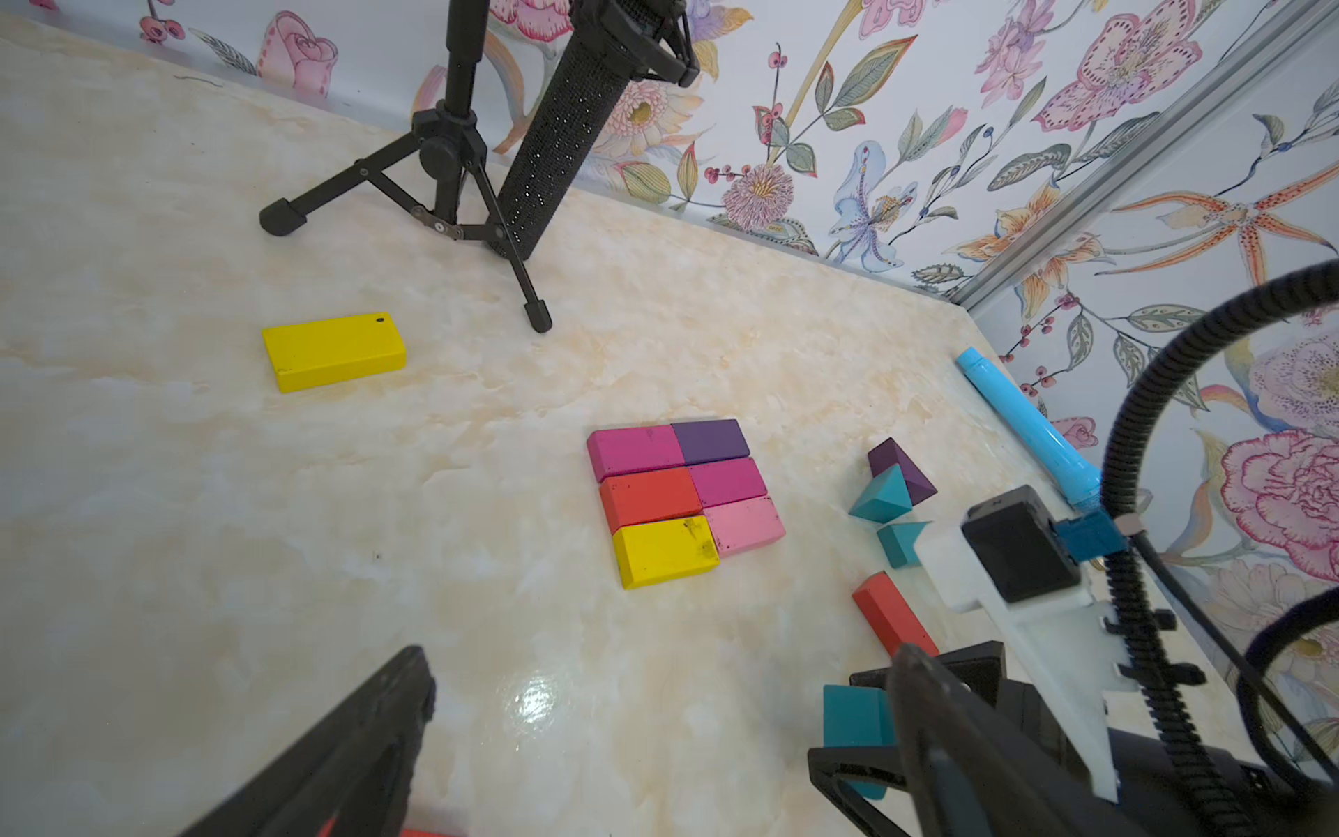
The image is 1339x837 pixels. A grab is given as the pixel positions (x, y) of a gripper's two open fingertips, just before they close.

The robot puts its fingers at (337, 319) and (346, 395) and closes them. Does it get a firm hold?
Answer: Yes

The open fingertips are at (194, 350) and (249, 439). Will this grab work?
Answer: No

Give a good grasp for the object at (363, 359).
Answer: [[314, 319], [365, 395]]

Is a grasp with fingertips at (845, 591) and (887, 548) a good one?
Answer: No

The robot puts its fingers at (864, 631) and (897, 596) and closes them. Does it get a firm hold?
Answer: Yes

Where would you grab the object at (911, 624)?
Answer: [[845, 551], [914, 677]]

